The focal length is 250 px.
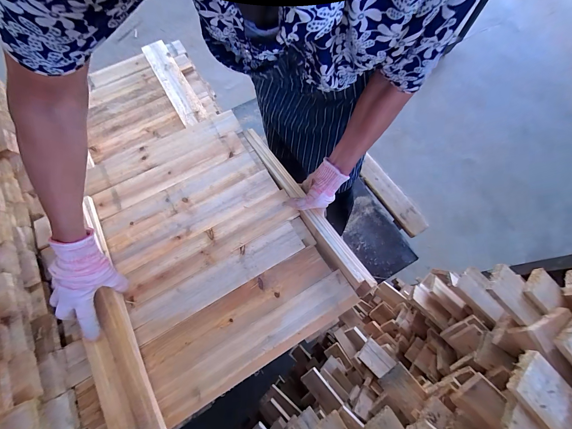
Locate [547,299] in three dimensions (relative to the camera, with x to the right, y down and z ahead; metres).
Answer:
(0.493, 0.159, 0.474)

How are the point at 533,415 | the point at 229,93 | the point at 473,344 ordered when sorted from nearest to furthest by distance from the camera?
the point at 533,415
the point at 473,344
the point at 229,93

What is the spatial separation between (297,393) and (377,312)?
0.479 m

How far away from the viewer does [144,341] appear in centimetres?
46.9

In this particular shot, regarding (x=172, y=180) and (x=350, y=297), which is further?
(x=172, y=180)

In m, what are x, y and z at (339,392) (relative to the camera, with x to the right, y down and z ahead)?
(0.191, 0.644, 0.909)

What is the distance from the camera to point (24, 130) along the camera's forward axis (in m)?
0.331

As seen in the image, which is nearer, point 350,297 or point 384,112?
point 384,112

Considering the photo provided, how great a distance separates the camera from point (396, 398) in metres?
0.592

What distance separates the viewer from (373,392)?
695 mm

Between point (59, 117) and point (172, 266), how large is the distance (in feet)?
1.013

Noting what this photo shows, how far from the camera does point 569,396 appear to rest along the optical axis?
14.05 inches

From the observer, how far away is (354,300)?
1.569ft

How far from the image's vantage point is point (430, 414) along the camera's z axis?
481 millimetres

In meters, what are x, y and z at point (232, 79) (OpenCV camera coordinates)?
(-0.501, -1.254, 2.347)

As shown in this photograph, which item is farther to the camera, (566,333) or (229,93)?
(229,93)

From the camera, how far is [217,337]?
46.6 cm

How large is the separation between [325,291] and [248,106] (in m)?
1.269

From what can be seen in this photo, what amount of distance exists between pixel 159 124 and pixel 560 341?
0.973 m

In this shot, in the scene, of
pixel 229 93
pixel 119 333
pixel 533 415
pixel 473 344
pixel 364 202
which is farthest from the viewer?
pixel 229 93

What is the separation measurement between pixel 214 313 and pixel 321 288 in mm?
211

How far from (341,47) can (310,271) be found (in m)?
0.377

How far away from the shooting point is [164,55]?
31.14 inches
